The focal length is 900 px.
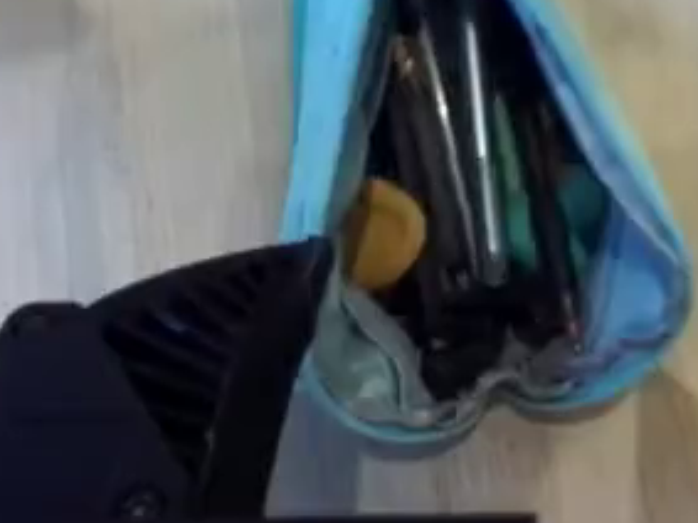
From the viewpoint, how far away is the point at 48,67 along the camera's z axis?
1.190 feet

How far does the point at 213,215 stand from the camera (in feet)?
1.148

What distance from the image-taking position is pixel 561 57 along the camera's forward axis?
25.6 centimetres

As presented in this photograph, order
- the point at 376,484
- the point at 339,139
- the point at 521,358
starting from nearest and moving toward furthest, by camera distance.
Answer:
the point at 339,139 → the point at 521,358 → the point at 376,484

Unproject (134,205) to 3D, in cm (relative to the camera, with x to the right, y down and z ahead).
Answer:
(-7.7, -2.1, 35.2)

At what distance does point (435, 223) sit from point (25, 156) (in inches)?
6.12

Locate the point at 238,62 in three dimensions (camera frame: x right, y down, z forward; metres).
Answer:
(-0.042, -0.077, 0.359)

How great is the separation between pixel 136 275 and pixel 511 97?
14.9 cm

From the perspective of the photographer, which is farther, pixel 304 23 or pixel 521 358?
pixel 304 23

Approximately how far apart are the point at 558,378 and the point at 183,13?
20.3 centimetres

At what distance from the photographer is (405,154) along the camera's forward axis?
0.315 meters

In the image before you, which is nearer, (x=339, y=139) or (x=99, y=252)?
(x=339, y=139)

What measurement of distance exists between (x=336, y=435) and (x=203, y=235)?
8.8 cm

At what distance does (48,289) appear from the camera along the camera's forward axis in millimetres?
349

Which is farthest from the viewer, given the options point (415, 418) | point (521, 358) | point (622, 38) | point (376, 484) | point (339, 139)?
point (622, 38)

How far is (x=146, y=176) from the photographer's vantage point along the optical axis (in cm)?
35.4

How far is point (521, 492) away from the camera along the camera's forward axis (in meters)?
0.326

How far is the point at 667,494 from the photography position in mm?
323

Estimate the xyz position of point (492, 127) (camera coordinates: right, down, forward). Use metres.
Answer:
(0.049, -0.047, 0.310)

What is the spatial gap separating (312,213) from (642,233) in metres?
0.094

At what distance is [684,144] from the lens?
0.344 m

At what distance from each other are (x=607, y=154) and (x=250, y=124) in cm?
15.3

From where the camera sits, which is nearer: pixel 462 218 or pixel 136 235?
pixel 462 218
